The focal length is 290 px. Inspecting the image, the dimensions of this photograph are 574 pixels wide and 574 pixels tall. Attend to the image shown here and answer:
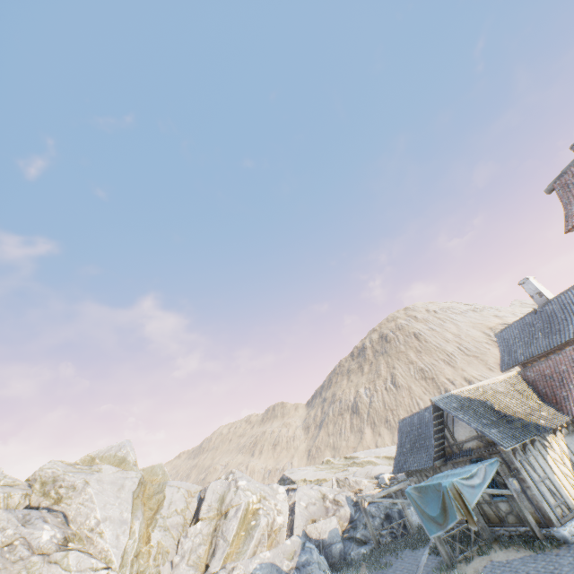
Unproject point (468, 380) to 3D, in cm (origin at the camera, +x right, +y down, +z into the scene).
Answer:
(4244, 2190, 6706)

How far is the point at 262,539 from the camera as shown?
63.8ft

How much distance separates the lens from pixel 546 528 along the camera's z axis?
11.9m

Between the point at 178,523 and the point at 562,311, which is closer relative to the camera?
the point at 562,311

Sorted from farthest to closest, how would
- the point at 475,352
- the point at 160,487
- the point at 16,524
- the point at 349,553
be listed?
the point at 475,352 → the point at 160,487 → the point at 349,553 → the point at 16,524

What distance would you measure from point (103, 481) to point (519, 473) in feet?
84.7

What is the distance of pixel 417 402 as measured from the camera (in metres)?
70.2

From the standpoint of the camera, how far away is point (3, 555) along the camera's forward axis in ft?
48.3

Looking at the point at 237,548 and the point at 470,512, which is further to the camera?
the point at 237,548

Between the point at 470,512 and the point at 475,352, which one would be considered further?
the point at 475,352

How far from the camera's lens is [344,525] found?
854 inches

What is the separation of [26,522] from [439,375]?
79.7m

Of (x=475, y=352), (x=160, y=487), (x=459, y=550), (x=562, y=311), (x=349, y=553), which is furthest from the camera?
(x=475, y=352)

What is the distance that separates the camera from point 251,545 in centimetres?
1842

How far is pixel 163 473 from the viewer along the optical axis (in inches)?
1150

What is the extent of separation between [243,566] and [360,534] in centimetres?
822

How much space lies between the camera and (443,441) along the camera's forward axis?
16578mm

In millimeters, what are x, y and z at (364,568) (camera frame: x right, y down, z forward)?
(4447, 16119, 16453)

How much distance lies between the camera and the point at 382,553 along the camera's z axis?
55.8 feet

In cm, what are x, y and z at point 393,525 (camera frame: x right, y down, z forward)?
(702, 1573, 1895)

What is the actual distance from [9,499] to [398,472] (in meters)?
25.6

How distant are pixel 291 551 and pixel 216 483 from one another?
27.6 ft

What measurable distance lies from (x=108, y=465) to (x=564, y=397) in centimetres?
3080
